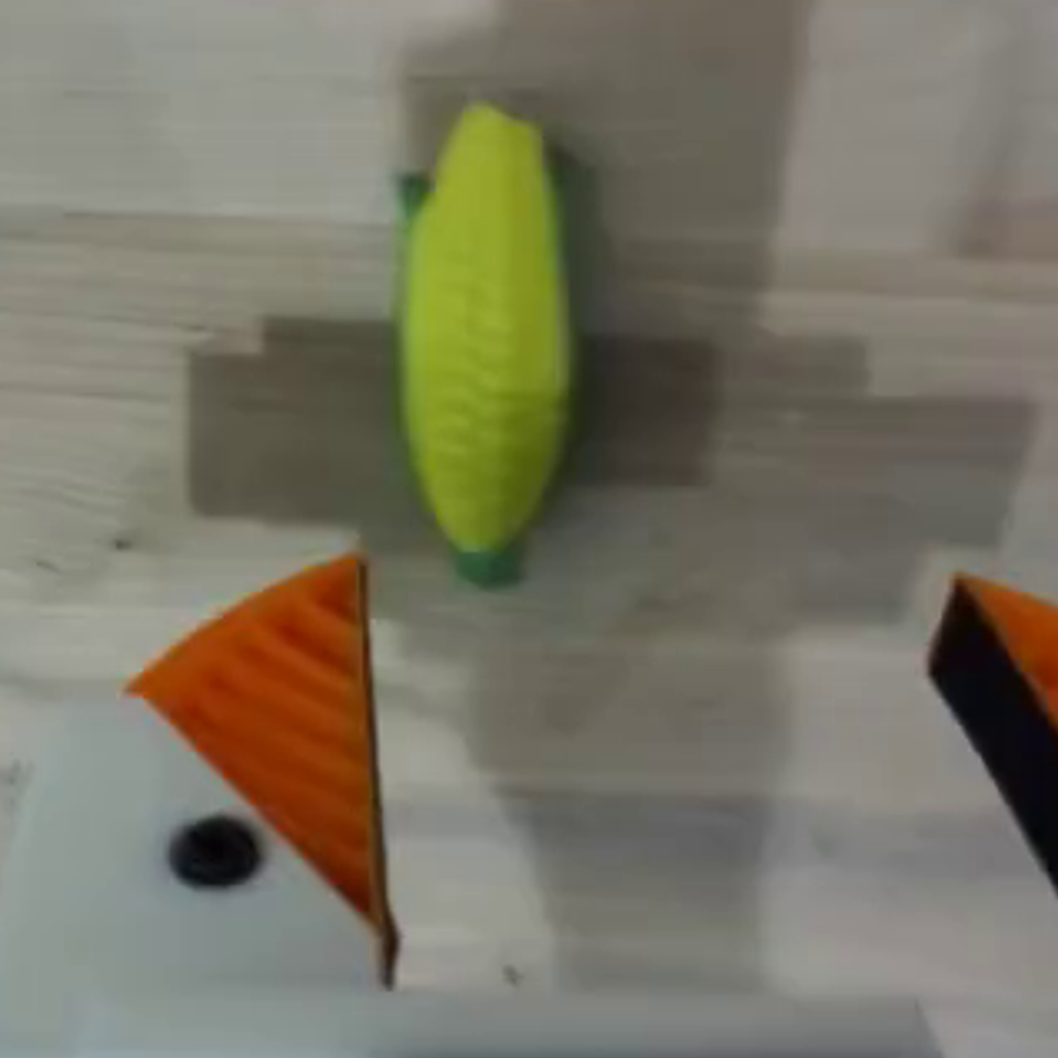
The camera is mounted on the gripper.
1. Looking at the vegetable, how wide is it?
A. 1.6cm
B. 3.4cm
B. 3.4cm
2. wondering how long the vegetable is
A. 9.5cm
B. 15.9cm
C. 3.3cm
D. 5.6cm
A. 9.5cm
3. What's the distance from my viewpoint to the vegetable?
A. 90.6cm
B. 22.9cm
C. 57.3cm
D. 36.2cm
B. 22.9cm
